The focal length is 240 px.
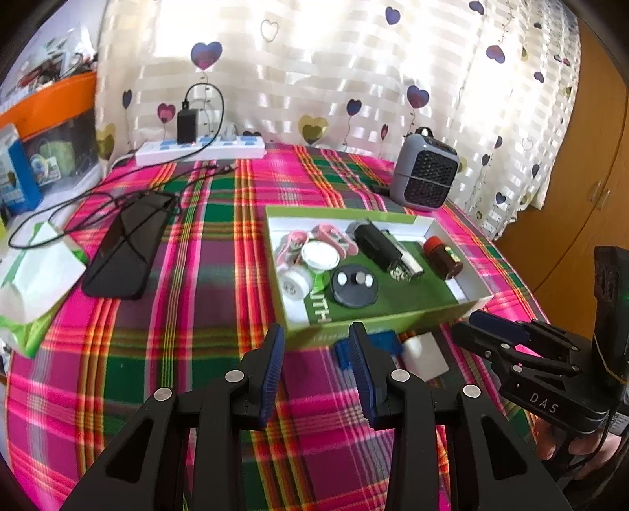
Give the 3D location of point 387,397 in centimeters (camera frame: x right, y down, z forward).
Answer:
(2.5, 4.4, 7.0)

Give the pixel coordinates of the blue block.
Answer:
(377,342)

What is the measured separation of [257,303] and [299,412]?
0.095 m

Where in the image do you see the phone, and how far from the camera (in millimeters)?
(128, 248), 194 millimeters

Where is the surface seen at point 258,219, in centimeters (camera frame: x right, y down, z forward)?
(-6.6, -5.6, 27.8)

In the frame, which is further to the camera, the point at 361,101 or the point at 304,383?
the point at 361,101

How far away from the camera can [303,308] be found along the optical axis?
0.203 meters

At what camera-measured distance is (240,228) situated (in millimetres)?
261

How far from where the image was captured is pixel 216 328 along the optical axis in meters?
0.174

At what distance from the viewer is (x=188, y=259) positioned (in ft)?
0.705

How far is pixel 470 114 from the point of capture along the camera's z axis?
49.9cm

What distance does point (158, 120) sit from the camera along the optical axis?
1.230ft

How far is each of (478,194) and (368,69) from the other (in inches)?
26.32

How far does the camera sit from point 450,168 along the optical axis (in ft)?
1.117

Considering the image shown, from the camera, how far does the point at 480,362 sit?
198mm

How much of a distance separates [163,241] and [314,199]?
0.210m

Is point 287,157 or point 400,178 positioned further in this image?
point 287,157

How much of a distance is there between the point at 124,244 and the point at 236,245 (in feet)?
0.413

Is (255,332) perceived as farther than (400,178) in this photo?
No
